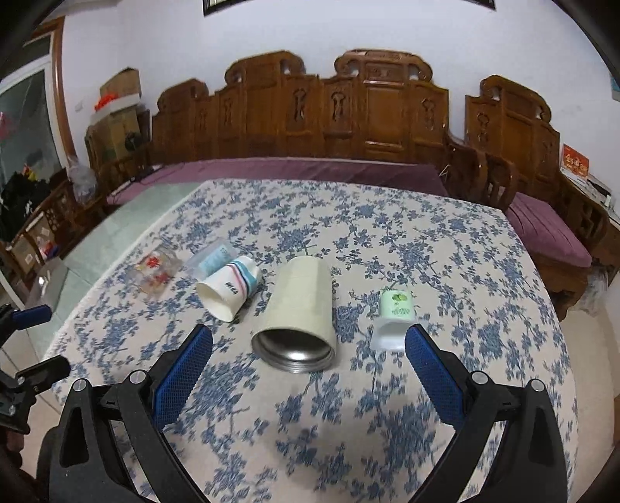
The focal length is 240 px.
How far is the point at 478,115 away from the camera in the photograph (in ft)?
2.79

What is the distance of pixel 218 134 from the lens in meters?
1.36

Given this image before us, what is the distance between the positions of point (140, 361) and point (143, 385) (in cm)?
30.6

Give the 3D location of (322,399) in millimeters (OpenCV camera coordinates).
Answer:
(15, 157, 238)

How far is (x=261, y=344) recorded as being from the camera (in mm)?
259

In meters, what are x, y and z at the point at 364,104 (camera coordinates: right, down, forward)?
(0.293, -0.827, 1.041)

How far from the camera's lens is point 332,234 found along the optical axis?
1.562 feet

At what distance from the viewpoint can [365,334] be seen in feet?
0.99

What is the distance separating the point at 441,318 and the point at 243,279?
0.29 m

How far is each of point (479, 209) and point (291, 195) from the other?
21.25 inches

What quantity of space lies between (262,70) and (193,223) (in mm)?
1169

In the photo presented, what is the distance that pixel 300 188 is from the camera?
0.65 metres

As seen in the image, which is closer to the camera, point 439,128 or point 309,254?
point 309,254

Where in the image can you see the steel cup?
(292,351)

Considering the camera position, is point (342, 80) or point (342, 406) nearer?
point (342, 406)

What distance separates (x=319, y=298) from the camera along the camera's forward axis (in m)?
0.26

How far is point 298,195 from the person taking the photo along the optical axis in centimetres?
61.8

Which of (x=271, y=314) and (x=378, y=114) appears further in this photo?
(x=378, y=114)
